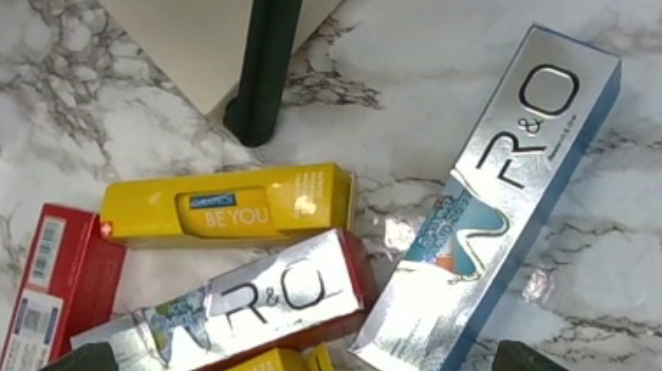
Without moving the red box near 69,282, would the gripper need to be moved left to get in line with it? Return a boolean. True
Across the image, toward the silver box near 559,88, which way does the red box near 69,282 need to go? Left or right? Right.
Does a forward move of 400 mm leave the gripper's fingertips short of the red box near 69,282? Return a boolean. False
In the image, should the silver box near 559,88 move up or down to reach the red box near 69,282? Down.
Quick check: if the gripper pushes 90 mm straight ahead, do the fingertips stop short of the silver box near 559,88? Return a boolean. True
